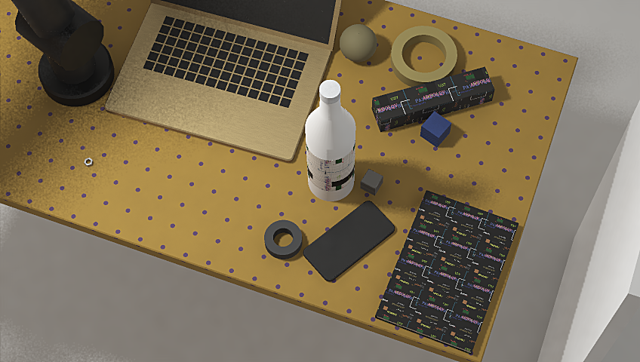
<question>What distance separates the ball at (358, 43) from the camera?</question>
<answer>about 1.96 meters</answer>
<question>What distance separates the phone at (349, 240) from the camera?</question>
<answer>about 1.86 meters</answer>
<question>What distance separates the spot at pixel (287, 220) from the camera?</question>
<answer>about 1.87 meters</answer>
<question>What distance separates the bottle at (330, 145) from the camera?</question>
<answer>about 1.73 meters</answer>
